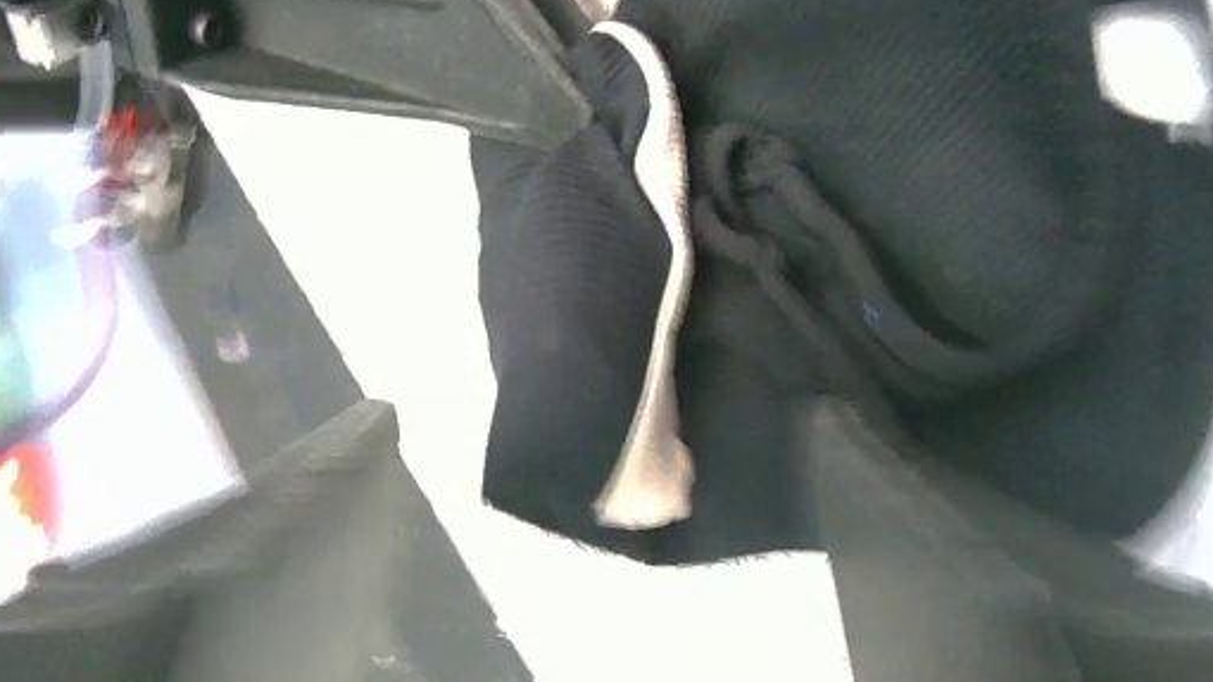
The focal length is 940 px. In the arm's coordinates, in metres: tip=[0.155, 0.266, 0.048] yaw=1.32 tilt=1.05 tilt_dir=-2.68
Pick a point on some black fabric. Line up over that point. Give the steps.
Black fabric: pixel (945, 241)
Where the gripper would land: (608, 420)
Error right in the image ≈ 0.040 m
Error up in the image ≈ 0.030 m
Image right, in the arm's axes = (cos(yaw), sin(yaw)) = (cos(1.32), sin(1.32)) = (0.248, 0.969)
Image up, in the arm's axes = (-sin(yaw), cos(yaw)) = (-0.969, 0.248)
Move = error right × image right + error up × image up = 0.040 × (0.248, 0.969) + 0.030 × (-0.969, 0.248) = (-0.019, 0.046) m
Target = tip + move = (0.155, 0.266) + (-0.019, 0.046) = (0.136, 0.312) m
Distance to move = √((-0.019)² + 0.046²) = 0.050 m
Lined up before the move (within 0.02 m)? 0.050 ≥ 0.02, so no
